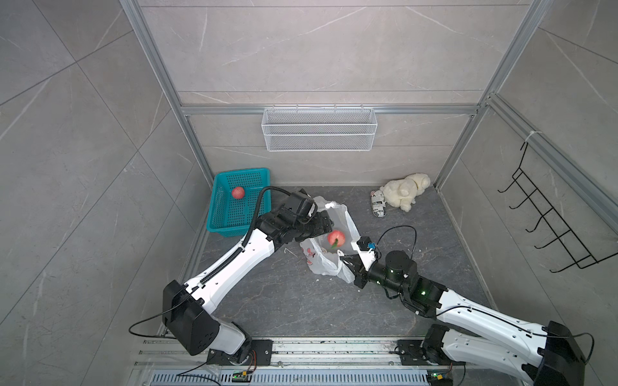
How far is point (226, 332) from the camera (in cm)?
55.5
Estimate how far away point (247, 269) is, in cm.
49.1
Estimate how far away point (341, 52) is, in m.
0.80
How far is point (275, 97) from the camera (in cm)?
90.6
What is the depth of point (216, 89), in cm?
89.3
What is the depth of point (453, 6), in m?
0.70
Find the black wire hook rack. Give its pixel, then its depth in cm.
(563, 233), 63.8 cm
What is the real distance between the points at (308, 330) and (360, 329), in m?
0.18
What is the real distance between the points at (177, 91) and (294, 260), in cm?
79.8
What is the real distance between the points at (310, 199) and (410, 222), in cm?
68.6
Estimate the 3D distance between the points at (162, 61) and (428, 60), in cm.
91.8
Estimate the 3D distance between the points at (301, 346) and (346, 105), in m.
0.89
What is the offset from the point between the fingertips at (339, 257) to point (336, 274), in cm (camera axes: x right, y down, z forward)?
-0.8, 5.6, 1.1
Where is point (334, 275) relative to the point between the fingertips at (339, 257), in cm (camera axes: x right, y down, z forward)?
-1.5, 6.2, 1.6
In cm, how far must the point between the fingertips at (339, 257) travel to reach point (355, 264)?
7.8
